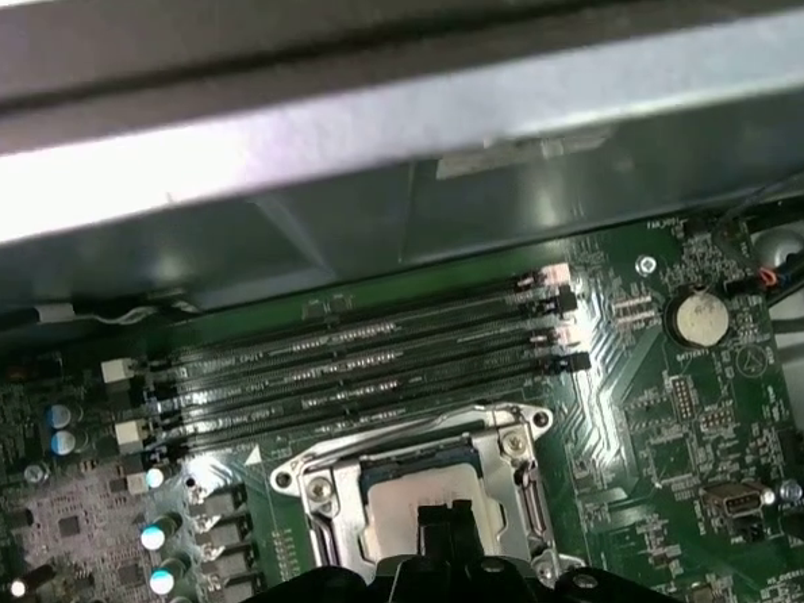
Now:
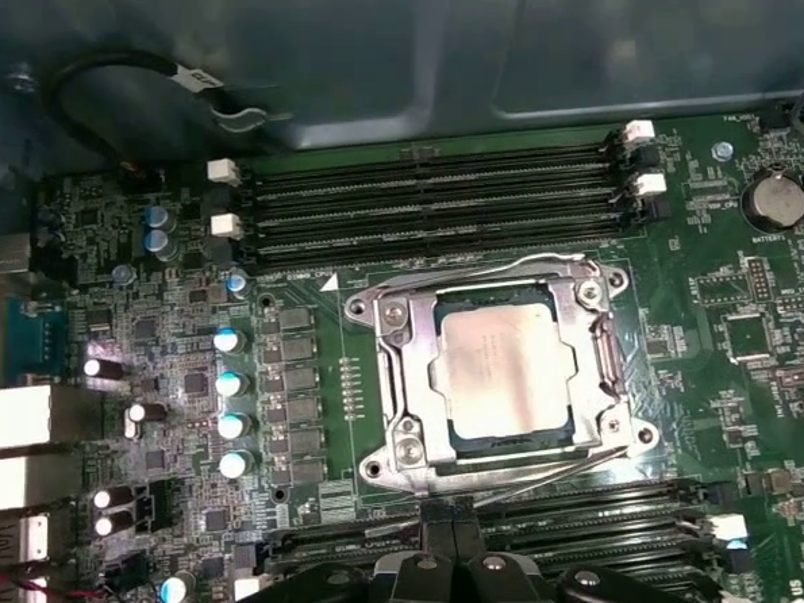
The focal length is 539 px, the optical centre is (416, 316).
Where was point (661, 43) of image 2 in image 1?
[568, 210]
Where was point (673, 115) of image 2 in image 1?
[595, 228]
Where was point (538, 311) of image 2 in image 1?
[463, 471]
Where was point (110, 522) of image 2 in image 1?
out of view
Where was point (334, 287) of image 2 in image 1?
[258, 459]
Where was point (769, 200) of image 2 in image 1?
[692, 321]
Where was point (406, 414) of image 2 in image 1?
hidden
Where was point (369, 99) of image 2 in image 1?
[264, 276]
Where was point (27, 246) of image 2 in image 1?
out of view
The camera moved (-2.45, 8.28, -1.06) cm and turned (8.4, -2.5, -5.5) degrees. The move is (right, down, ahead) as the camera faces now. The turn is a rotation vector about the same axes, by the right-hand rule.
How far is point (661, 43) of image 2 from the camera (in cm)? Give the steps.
Same point in image 1: (568, 210)
Lens distortion: small
With the camera's turn undone = (568, 210) rotated by (-8.4, 2.5, 5.5) degrees = (597, 305)
Parallax in y = 305 - 43 = 262 px
Pixels from centre = 305 - 316 = -11 px
Depth = (focal length * move down - pixels from centre * move ahead) / parallax = (539 * 8.28 - (-11) * (-1.06)) / 262 = (4462.92 - 11.66) / 262 = 4451.26 / 262 = 17.0 cm
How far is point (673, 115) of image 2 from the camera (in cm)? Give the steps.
Same point in image 1: (595, 228)
Lens distortion: small
With the camera's turn undone = (595, 228) rotated by (-8.4, 2.5, 5.5) degrees = (623, 326)
Parallax in y = 326 - 115 = 211 px
Pixels from centre = 326 - 316 = 10 px
Depth = (focal length * move down - pixels from centre * move ahead) / parallax = (539 * 8.28 - 10 * (-1.06)) / 211 = (4462.92 - (-10.6)) / 211 = 4473.52 / 211 = 21.2 cm
